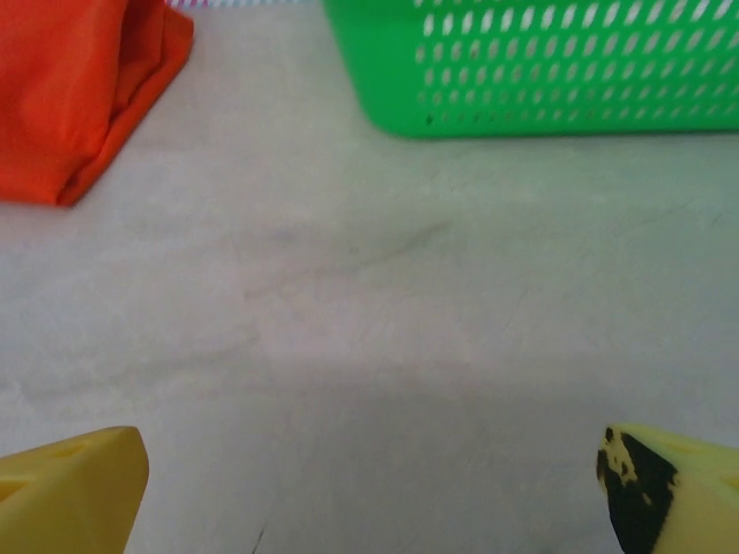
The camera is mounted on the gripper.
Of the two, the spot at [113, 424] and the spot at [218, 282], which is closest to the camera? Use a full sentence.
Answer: Between the spot at [113, 424] and the spot at [218, 282], the one closer to the camera is the spot at [113, 424].
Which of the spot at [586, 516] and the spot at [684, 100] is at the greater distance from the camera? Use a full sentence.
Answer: Checking the spot at [586, 516] against the spot at [684, 100], the farther from the camera turns out to be the spot at [684, 100].
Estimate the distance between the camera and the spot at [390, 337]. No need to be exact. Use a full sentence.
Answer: Relative to the camera, the spot at [390, 337] sits at a depth of 172 mm.
